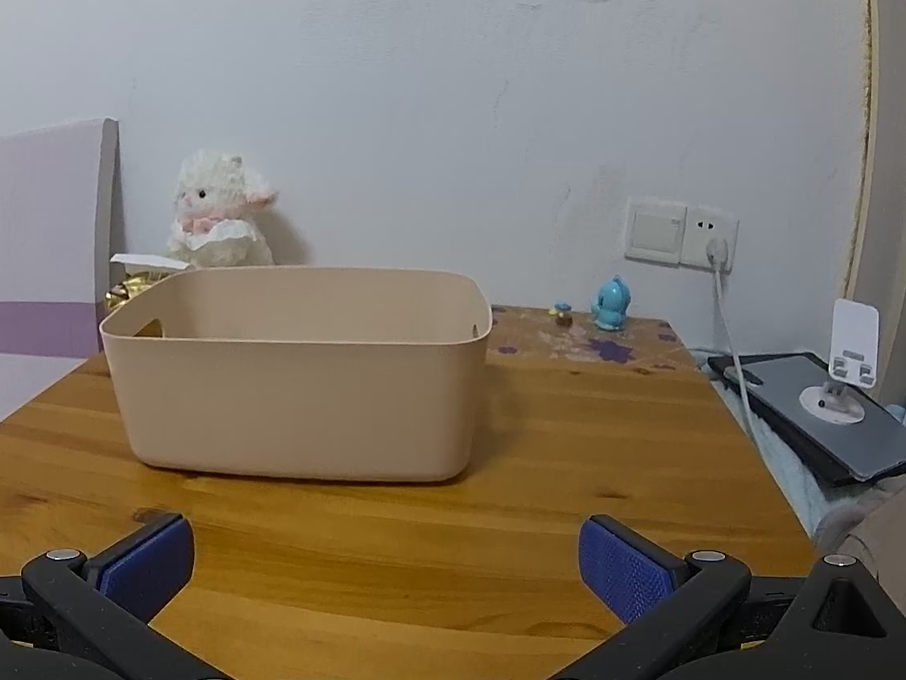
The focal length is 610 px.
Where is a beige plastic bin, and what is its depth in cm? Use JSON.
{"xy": [284, 369], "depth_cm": 39.9}
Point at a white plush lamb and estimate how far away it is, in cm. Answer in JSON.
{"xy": [217, 197], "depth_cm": 77.2}
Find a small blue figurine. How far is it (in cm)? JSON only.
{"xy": [611, 303], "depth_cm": 76.0}
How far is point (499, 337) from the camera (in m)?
0.745
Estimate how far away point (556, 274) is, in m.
0.837
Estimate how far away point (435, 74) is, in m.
0.755
